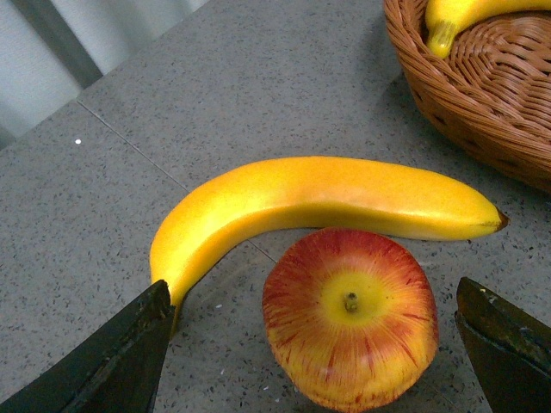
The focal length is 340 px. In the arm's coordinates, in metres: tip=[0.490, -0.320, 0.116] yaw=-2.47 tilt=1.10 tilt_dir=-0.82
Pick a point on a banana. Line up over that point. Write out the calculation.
Banana: pixel (303, 191)
Going straight down, the gripper lands at: (310, 307)
Offset right in the picture ≈ -0.002 m
Offset up in the picture ≈ 0.069 m
Picture right, in the arm's axes = (cos(yaw), sin(yaw)) = (cos(-2.47), sin(-2.47)) = (-0.783, -0.622)
Picture up, in the arm's axes = (-sin(yaw), cos(yaw)) = (0.622, -0.783)
Move = offset right × picture right + offset up × picture up = -0.002 × (-0.783, -0.622) + 0.069 × (0.622, -0.783) = (0.044, -0.053) m
Target = tip + move = (0.490, -0.320) + (0.044, -0.053) = (0.534, -0.373) m
Length of the move = √(0.044² + (-0.053)²) = 0.069 m
Lined up to begin with (within 0.02 m)? 0.069 ≥ 0.02, so no
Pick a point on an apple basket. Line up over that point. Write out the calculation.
Apple basket: pixel (452, 90)
Going straight down, the gripper lands at: (310, 307)
Offset right in the picture ≈ 0.073 m
Offset up in the picture ≈ 0.099 m
Picture right, in the arm's axes = (cos(yaw), sin(yaw)) = (cos(-2.47), sin(-2.47)) = (-0.783, -0.622)
Picture up, in the arm's axes = (-sin(yaw), cos(yaw)) = (0.622, -0.783)
Move = offset right × picture right + offset up × picture up = 0.073 × (-0.783, -0.622) + 0.099 × (0.622, -0.783) = (0.004, -0.123) m
Target = tip + move = (0.490, -0.320) + (0.004, -0.123) = (0.494, -0.443) m
Length of the move = √(0.004² + (-0.123)²) = 0.123 m
Lined up to begin with (within 0.02 m)? 0.123 ≥ 0.02, so no
